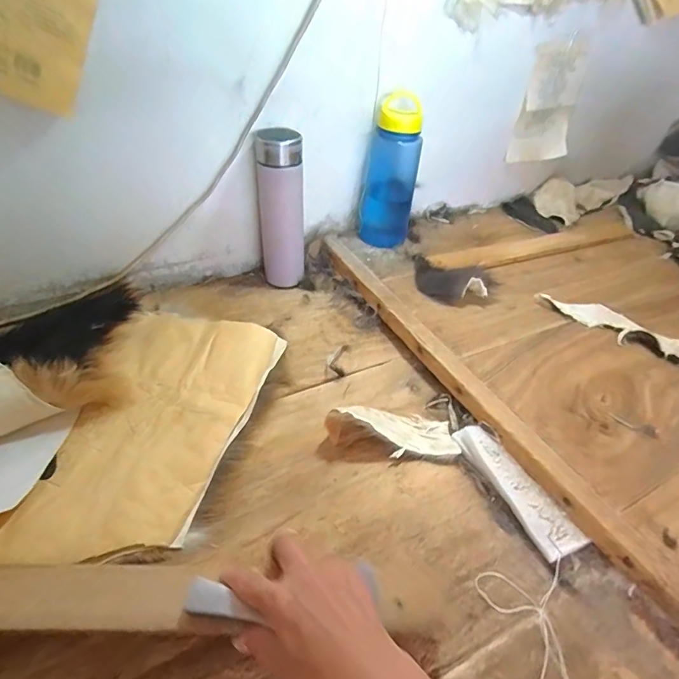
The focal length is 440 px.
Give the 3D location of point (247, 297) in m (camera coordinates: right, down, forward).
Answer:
(-0.144, -0.066, 0.685)

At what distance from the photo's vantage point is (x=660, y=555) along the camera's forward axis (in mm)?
372

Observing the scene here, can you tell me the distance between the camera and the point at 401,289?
653 millimetres

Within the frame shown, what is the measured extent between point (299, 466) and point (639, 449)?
1.175 ft

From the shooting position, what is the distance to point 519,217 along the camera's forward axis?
0.885 metres

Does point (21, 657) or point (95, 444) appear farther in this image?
point (95, 444)

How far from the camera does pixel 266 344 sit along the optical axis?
0.568 m

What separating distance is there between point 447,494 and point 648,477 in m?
0.198

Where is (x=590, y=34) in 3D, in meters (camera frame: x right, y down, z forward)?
(0.429, -0.523, 0.747)

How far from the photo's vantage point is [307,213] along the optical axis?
72.0 centimetres

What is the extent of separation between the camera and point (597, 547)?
1.308 feet

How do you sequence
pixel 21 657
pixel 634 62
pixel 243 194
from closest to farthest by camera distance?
pixel 21 657
pixel 243 194
pixel 634 62

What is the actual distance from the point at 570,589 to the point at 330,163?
618 mm

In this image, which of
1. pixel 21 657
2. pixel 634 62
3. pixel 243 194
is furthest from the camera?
pixel 634 62

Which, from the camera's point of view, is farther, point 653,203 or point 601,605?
point 653,203

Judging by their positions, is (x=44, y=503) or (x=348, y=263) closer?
(x=44, y=503)

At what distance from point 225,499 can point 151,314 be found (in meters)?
0.303

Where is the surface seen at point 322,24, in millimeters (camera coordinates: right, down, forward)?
(-21, -390, 540)

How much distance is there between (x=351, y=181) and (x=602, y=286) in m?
0.445

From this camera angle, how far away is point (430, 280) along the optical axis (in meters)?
0.638

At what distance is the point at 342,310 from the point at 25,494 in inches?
17.14

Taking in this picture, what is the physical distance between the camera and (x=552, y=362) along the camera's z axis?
55.2cm

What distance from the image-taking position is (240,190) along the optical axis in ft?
2.095
